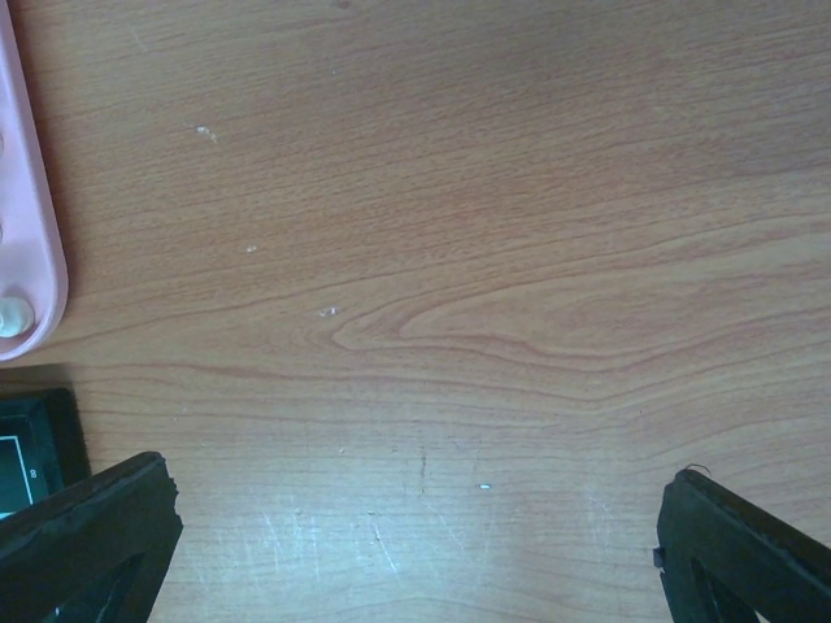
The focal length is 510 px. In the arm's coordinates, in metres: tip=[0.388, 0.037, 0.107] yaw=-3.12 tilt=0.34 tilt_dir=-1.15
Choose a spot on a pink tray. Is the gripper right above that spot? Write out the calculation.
Pink tray: at (33, 265)
Where the gripper would land: (458, 367)
Error right in the picture ≈ -0.172 m
Error up in the picture ≈ 0.037 m
Picture right, in the arm's axes = (cos(yaw), sin(yaw)) = (cos(-3.12), sin(-3.12)) = (-1.000, -0.022)
Picture up, in the arm's axes = (-sin(yaw), cos(yaw)) = (0.022, -1.000)
Move = error right * picture right + error up * picture up = -0.172 * (-1.000, -0.022) + 0.037 * (0.022, -1.000) = (0.173, -0.033) m
Goal = tip + move = (0.388, 0.037) + (0.173, -0.033) = (0.561, 0.004) m
Distance to move = sqrt(0.173^2 + (-0.033)^2) = 0.176 m
Lined up (within 0.02 m)? 0.176 >= 0.02, so no
